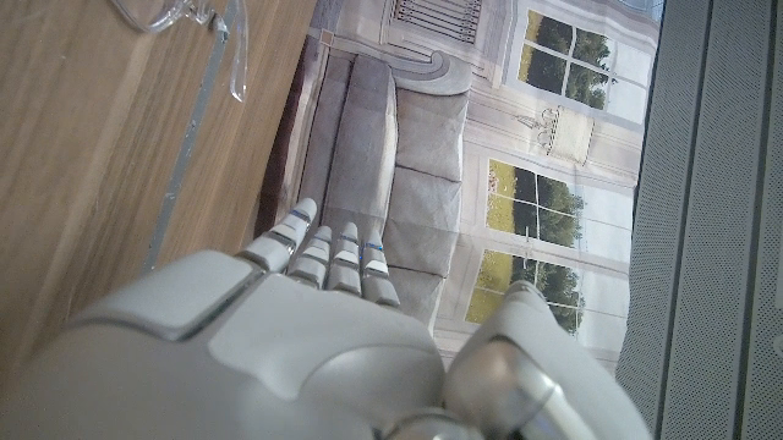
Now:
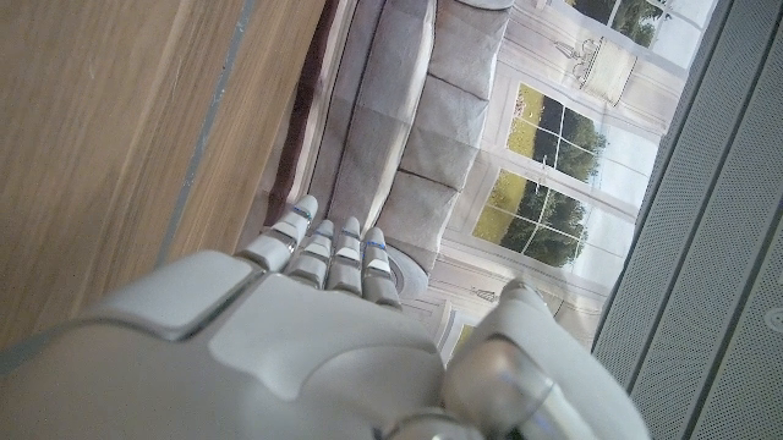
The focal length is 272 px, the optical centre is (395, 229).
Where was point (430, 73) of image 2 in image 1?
[398, 165]
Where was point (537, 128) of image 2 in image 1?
[514, 201]
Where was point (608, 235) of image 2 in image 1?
[605, 297]
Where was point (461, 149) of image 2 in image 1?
[441, 236]
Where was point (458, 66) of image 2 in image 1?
[425, 153]
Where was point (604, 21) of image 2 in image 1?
[558, 91]
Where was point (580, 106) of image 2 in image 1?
[551, 171]
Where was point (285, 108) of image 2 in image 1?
[246, 222]
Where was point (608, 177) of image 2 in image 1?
[593, 238]
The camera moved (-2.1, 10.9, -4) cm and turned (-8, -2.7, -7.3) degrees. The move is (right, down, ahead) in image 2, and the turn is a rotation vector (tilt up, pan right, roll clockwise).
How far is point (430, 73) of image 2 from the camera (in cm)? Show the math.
Match in image 1: (398, 165)
Lens distortion: small, but non-square pixels can throw off triangulation
Estimated depth ≈ 57.4 cm
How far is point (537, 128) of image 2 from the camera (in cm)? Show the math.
Match in image 1: (514, 201)
Lens distortion: small, but non-square pixels can throw off triangulation
Estimated depth ≈ 63.1 cm
